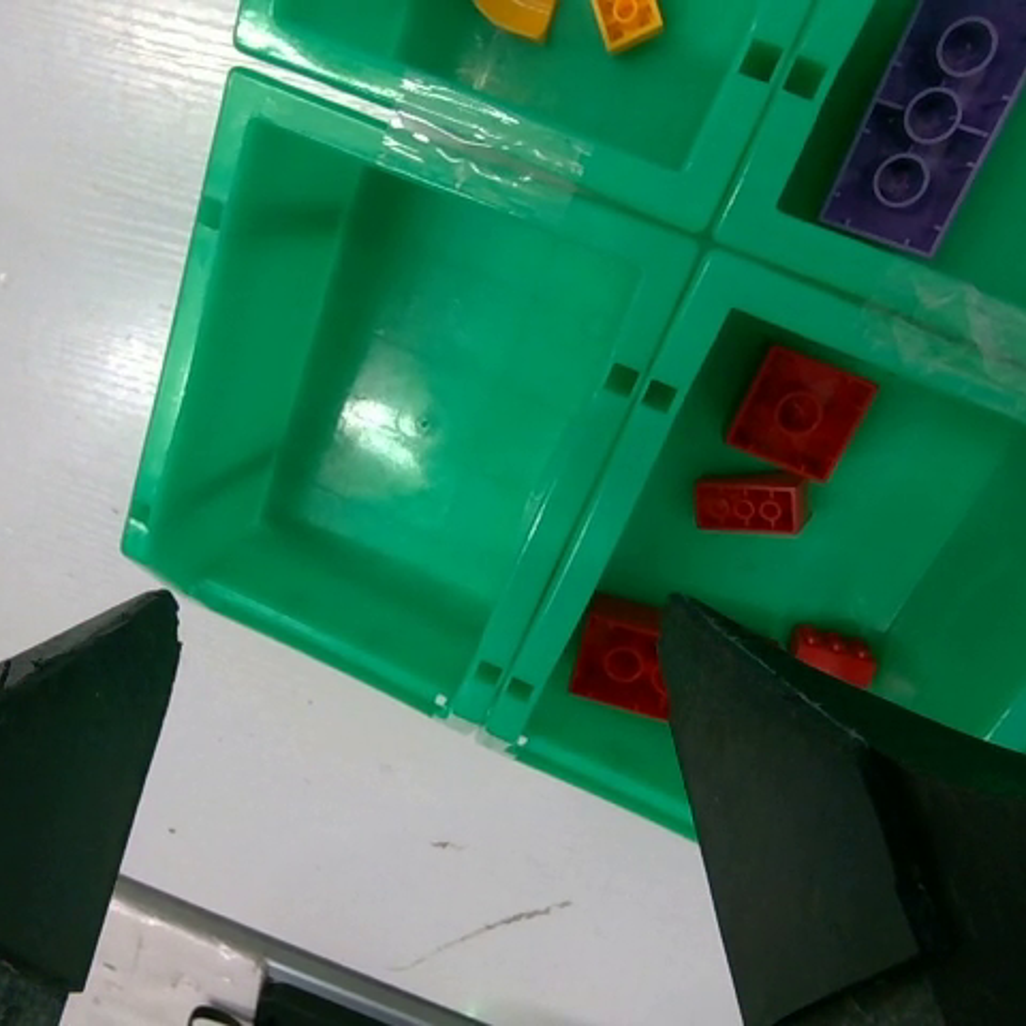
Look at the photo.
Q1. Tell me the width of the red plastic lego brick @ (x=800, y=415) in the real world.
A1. 3.1 cm

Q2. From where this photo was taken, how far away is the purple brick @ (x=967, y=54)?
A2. 20.5 cm

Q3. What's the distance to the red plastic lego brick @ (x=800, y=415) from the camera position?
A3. 24.3 cm

